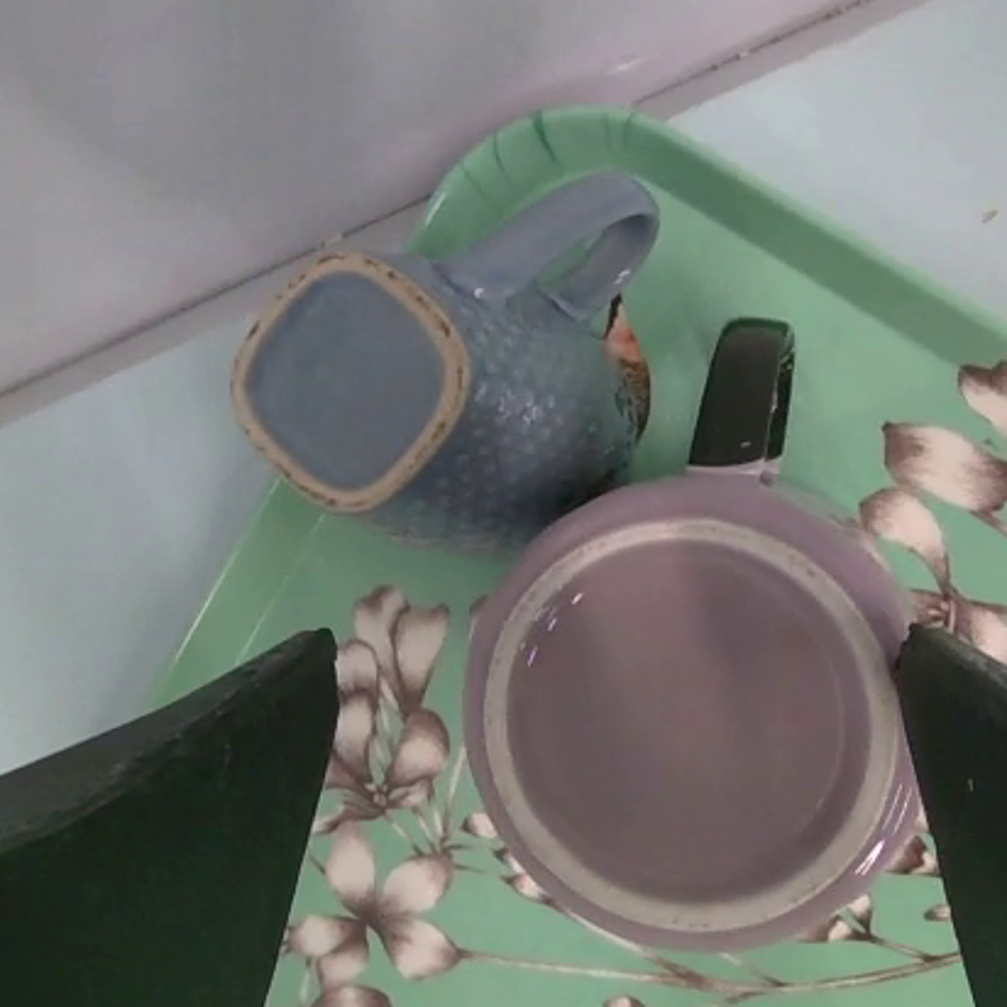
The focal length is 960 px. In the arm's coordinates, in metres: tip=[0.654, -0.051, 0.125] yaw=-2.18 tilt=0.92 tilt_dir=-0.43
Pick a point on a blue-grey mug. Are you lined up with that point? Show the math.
Blue-grey mug: at (450, 399)
Spot straight below the gripper: (635, 645)
Error right in the image ≈ -0.031 m
Error up in the image ≈ 0.043 m
Image right, in the arm's axes = (cos(yaw), sin(yaw)) = (cos(-2.18), sin(-2.18)) = (-0.572, -0.820)
Image up, in the arm's axes = (-sin(yaw), cos(yaw)) = (0.820, -0.572)
Move = error right × image right + error up × image up = -0.031 × (-0.572, -0.820) + 0.043 × (0.820, -0.572) = (0.053, 0.001) m
Goal = tip + move = (0.654, -0.051) + (0.053, 0.001) = (0.707, -0.050) m
Distance to move = √(0.053² + 0.001²) = 0.053 m
Lined up (within 0.02 m)? 0.053 ≥ 0.02, so no
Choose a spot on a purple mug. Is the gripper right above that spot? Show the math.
Purple mug: at (683, 722)
Spot straight below the gripper: (635, 645)
Error right in the image ≈ 0.008 m
Error up in the image ≈ -0.013 m
Image right, in the arm's axes = (cos(yaw), sin(yaw)) = (cos(-2.18), sin(-2.18)) = (-0.572, -0.820)
Image up, in the arm's axes = (-sin(yaw), cos(yaw)) = (0.820, -0.572)
Move = error right × image right + error up × image up = 0.008 × (-0.572, -0.820) + (-0.013) × (0.820, -0.572) = (-0.015, 0.001) m
Goal = tip + move = (0.654, -0.051) + (-0.015, 0.001) = (0.639, -0.050) m
Distance to move = √((-0.015)² + 0.001²) = 0.015 m
Lined up (within 0.02 m)? 0.015 < 0.02, so yes
